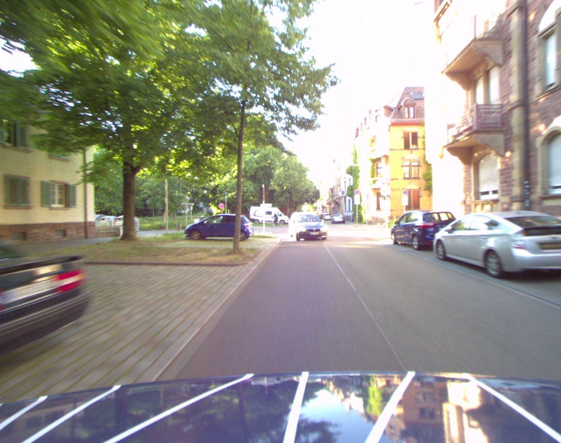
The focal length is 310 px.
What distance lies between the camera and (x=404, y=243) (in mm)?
13179

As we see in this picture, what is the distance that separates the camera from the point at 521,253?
19.9ft

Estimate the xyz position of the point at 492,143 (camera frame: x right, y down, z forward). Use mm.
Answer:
(8200, -3007, 11308)

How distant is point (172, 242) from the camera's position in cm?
1700

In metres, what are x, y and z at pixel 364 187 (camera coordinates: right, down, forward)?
(10.54, -4.24, 37.67)

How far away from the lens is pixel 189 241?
18222 millimetres

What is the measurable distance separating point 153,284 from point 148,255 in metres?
4.75

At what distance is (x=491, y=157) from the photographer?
12.5 metres

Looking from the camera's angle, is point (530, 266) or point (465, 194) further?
point (465, 194)

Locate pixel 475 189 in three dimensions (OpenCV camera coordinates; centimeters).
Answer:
(897, -145, 1355)

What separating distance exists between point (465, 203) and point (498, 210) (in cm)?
257

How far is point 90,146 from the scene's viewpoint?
46.9 ft

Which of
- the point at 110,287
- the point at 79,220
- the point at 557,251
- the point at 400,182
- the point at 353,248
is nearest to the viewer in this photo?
the point at 557,251

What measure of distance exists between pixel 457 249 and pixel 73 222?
66.5 ft

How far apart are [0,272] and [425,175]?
36.1 metres

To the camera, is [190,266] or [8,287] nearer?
[8,287]

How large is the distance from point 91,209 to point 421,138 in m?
31.7

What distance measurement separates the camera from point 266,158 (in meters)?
48.6

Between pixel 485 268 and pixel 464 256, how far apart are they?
2.77 feet

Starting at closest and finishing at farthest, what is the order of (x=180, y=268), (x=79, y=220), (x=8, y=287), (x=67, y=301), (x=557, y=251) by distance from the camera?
(x=8, y=287), (x=67, y=301), (x=557, y=251), (x=180, y=268), (x=79, y=220)

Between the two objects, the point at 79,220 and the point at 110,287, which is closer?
the point at 110,287

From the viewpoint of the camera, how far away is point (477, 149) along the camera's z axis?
13.1 meters

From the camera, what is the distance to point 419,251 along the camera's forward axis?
11.8 meters
